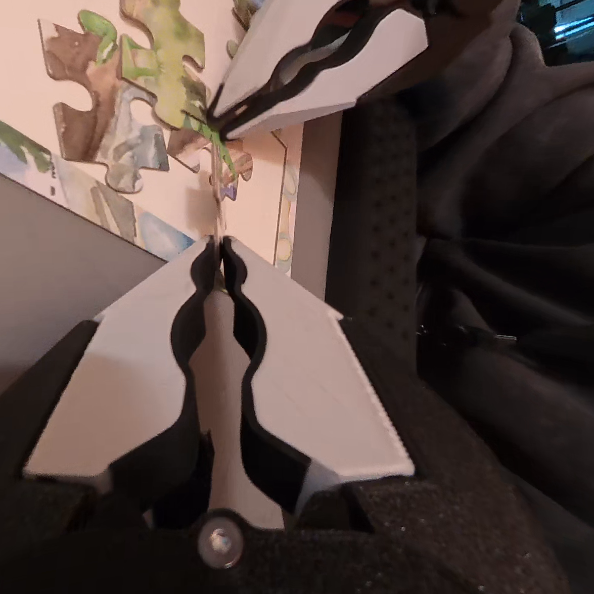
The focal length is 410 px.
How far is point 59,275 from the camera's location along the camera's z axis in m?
0.12

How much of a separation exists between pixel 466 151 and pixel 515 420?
0.827ft

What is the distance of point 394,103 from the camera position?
14.64 inches

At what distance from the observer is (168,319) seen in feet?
0.30

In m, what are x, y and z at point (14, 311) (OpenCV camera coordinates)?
(-0.080, 0.004, 0.103)

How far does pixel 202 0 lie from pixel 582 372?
372 millimetres

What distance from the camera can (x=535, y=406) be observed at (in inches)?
14.20

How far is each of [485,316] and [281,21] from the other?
341mm

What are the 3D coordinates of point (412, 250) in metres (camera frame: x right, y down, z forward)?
(0.088, -0.040, 0.351)

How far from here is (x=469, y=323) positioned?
41.1 cm

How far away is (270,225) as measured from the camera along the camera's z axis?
22.3 cm

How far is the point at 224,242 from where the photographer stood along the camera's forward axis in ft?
0.45

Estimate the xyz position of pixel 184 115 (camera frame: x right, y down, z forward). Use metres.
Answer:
(-0.051, -0.081, 0.170)

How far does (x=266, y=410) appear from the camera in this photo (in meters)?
0.07

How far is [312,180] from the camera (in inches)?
10.76
